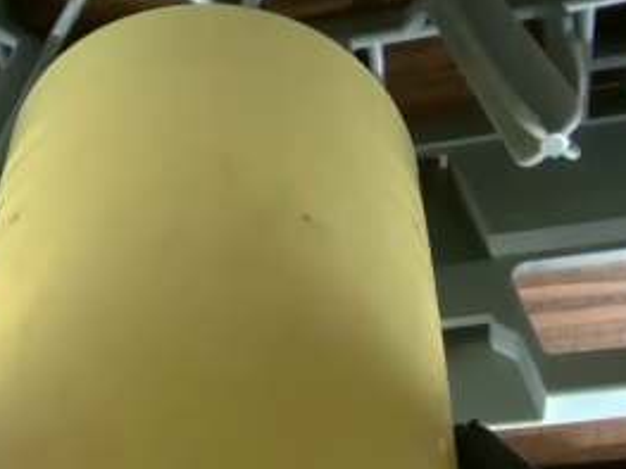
1. Compare the depth of the spot at (353, 148) and the spot at (615, 15); which is closer to the camera?
spot at (353, 148)
2. I'd like the distance from the camera to the spot at (341, 317). (Unit: centimetres) Number only.
8.4
3. depth of the spot at (620, 324)
(Unit: centimetres) Number only.
29.2
4. please estimate depth for the spot at (467, 303)
(Unit: centimetres) Number only.
18.2
5. How far does the spot at (601, 227) lie from the point of view of this shot? (Unit: centimetres) Number only.
19.4
6. Is the spot at (367, 172) out past 4cm from the camera? (yes/no)
Yes.
